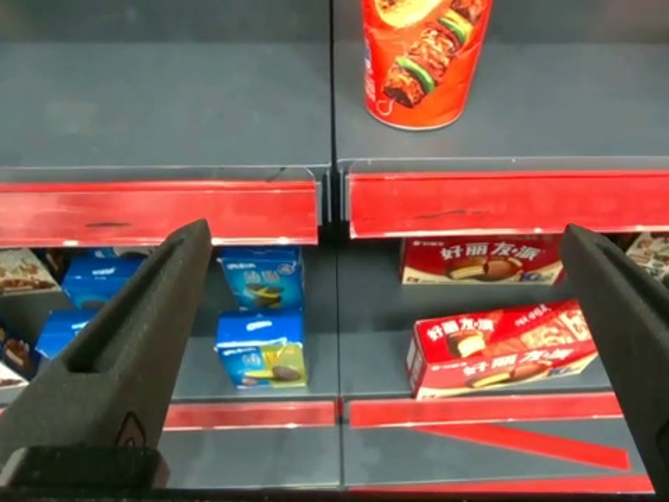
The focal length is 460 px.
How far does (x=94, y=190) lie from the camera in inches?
11.68

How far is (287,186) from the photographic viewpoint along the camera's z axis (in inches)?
11.65

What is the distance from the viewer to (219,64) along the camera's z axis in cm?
34.4

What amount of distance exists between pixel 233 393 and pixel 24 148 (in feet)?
1.35

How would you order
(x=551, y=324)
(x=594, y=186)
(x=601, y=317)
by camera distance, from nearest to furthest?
(x=601, y=317), (x=594, y=186), (x=551, y=324)

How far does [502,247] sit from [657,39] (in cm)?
30.2

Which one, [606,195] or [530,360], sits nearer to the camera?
[606,195]

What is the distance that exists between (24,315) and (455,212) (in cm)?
64.5

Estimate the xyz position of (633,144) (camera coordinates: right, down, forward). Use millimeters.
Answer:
(203, -72, 297)

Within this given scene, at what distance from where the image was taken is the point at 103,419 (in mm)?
71

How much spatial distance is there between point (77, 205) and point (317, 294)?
0.43 meters

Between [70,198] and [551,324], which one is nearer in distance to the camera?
[70,198]

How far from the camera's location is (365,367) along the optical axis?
62.8cm

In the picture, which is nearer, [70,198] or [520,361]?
[70,198]

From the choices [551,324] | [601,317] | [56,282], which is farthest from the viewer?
[56,282]

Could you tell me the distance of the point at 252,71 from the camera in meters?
0.34

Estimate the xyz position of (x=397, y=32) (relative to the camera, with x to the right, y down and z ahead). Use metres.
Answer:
(0.039, -0.132, 0.272)

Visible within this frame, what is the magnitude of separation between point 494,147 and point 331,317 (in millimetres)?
424

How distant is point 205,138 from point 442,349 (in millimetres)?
361

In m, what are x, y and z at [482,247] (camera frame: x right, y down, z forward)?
(0.203, -0.005, 0.611)

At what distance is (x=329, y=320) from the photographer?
0.67 metres

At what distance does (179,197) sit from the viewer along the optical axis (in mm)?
300

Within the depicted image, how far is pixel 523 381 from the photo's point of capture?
58.7cm
